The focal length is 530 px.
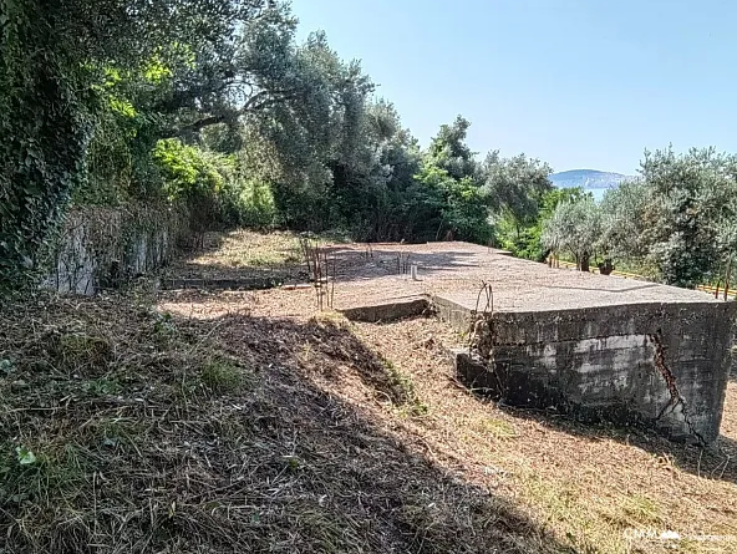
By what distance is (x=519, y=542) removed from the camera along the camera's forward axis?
2.06 meters

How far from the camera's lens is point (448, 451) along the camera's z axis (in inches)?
113

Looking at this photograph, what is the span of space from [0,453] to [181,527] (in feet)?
2.09

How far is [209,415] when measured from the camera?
213cm

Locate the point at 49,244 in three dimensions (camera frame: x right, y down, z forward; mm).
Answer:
(-2364, -240, 3913)

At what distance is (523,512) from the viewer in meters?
2.34

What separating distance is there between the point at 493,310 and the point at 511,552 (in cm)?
259

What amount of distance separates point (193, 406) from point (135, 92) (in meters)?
6.79

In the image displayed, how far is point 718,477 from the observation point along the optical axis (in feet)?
13.8

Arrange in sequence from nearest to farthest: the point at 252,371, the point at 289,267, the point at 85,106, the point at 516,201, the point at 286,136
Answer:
1. the point at 252,371
2. the point at 85,106
3. the point at 289,267
4. the point at 286,136
5. the point at 516,201

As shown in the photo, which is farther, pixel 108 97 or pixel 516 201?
pixel 516 201

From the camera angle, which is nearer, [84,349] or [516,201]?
[84,349]

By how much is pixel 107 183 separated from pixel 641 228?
37.5ft

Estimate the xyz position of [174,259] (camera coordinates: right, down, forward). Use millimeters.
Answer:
(-3406, -307, 9287)

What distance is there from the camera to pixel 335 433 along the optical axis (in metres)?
2.47

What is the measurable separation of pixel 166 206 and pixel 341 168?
849cm

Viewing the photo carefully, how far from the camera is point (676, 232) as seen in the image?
38.7 ft

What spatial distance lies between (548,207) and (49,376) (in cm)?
2812

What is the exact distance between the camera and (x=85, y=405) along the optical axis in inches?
79.5

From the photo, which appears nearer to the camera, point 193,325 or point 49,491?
point 49,491

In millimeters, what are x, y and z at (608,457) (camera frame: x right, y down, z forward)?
(1702, 1282, 3726)

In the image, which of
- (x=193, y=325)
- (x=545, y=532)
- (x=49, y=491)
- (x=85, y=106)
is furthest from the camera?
(x=85, y=106)

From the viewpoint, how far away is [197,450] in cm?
193
